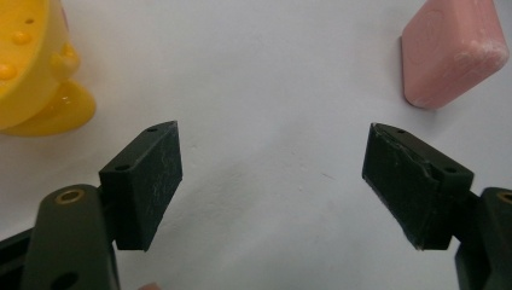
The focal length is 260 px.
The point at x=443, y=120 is 0 in above the tabletop.
